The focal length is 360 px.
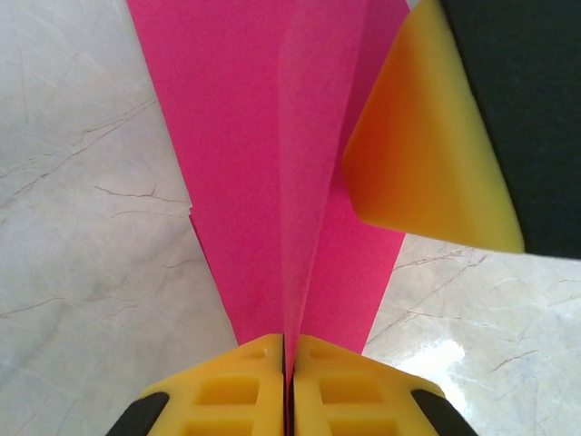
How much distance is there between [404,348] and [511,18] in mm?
99

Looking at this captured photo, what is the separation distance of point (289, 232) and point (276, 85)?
0.047 meters

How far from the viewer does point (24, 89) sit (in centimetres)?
10.5

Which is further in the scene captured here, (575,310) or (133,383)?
(575,310)

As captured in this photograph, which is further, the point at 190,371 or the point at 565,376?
the point at 565,376

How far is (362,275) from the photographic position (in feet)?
0.359

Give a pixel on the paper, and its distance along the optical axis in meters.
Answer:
(245, 154), 0.107 meters

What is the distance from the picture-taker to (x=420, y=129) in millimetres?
49

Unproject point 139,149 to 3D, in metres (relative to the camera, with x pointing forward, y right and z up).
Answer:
(0.108, -0.044, 0.021)

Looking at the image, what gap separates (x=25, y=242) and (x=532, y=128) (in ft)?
0.392

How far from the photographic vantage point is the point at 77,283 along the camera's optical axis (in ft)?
0.332

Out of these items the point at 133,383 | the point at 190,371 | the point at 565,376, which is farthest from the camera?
the point at 565,376

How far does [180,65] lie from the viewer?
0.356 feet

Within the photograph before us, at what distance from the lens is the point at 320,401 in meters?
0.061

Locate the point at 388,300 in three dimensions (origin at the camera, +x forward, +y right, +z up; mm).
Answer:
(115, 33, -26)

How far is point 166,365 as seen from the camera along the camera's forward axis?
10.3cm

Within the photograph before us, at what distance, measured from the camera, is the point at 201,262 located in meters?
0.108

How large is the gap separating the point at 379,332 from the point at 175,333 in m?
0.063
